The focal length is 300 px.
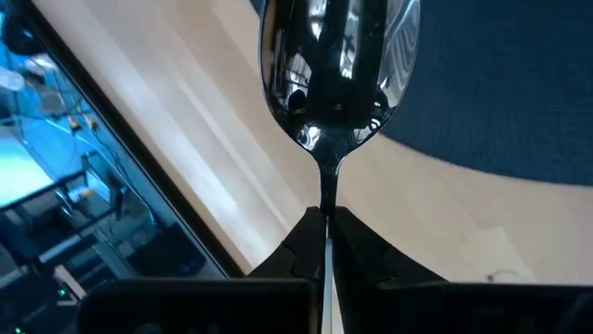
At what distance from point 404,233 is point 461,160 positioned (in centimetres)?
7.7

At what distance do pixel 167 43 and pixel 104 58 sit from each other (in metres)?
0.132

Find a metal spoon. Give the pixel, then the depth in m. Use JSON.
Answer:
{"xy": [338, 69], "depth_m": 0.086}

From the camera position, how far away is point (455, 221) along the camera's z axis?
0.203m

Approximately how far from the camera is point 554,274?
18.2 cm

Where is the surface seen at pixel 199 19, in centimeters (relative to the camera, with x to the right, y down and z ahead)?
(-8.1, -12.1, 24.2)

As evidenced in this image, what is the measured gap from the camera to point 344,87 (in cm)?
8.8

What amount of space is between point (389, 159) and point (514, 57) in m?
0.090

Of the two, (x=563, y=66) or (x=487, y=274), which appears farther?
(x=487, y=274)

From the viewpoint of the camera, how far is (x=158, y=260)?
2630 millimetres

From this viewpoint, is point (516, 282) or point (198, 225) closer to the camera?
point (516, 282)

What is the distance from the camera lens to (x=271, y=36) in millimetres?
86

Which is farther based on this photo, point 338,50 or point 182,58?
point 182,58

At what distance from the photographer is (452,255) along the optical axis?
217mm

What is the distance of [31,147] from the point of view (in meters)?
2.912

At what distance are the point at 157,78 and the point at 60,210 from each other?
3304 millimetres

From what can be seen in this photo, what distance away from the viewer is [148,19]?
27.6cm

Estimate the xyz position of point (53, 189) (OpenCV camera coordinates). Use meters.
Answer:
(-2.372, 0.193, 2.860)
